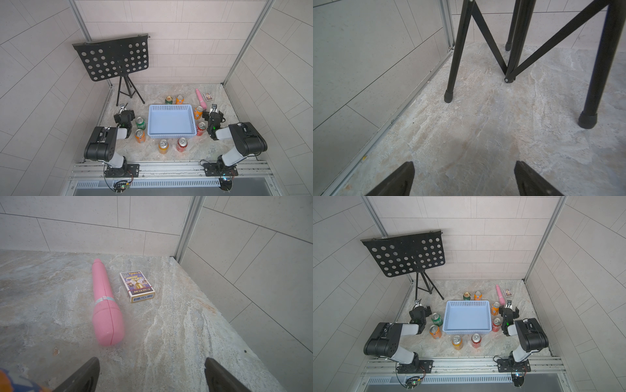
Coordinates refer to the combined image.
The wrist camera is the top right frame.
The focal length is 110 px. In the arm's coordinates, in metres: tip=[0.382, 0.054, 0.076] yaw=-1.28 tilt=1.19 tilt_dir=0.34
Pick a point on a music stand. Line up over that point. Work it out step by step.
Music stand: at (456, 56)
Going straight down, the gripper lands at: (470, 179)
Gap right in the picture ≈ -0.011 m
Gap up in the picture ≈ 0.139 m
Picture right, in the arm's axes = (cos(yaw), sin(yaw)) = (cos(-1.28), sin(-1.28)) = (0.287, -0.958)
Picture up, in the arm's axes = (-sin(yaw), cos(yaw)) = (0.958, 0.287)
Move = gap right × picture right + gap up × picture up = -0.011 × (0.287, -0.958) + 0.139 × (0.958, 0.287) = (0.130, 0.050) m
Target = tip + move = (0.382, 0.054) + (0.130, 0.050) = (0.512, 0.104) m
Length of the move = √(0.130² + 0.050²) = 0.139 m
Lined up before moving (within 0.02 m)? 0.139 ≥ 0.02, so no
